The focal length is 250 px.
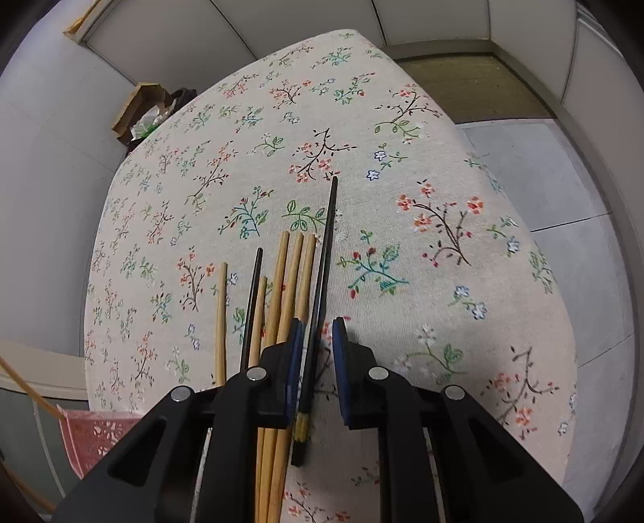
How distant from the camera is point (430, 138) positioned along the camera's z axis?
0.148 metres

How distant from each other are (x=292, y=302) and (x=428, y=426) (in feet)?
0.365

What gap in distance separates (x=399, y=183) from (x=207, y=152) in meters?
0.219

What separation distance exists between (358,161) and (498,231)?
10.8 cm

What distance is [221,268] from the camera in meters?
0.188

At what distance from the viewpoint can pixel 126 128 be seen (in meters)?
0.476

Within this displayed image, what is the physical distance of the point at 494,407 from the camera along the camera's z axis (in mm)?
91

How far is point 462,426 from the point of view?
51 millimetres

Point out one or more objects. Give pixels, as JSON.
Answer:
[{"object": "gold band", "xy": [301, 427]}]

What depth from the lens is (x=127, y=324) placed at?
23.0 cm

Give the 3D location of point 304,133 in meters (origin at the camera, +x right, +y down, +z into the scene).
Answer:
(-0.011, -0.117, 0.196)

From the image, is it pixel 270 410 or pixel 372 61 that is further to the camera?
pixel 372 61

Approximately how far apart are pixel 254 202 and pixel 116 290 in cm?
25.0

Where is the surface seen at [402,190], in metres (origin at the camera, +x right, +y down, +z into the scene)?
(0.055, -0.049, 0.149)

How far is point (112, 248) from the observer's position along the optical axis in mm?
292

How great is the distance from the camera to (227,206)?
0.677 ft

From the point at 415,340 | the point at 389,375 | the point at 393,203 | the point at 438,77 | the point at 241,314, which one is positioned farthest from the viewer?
the point at 438,77

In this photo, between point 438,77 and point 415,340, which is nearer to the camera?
point 415,340
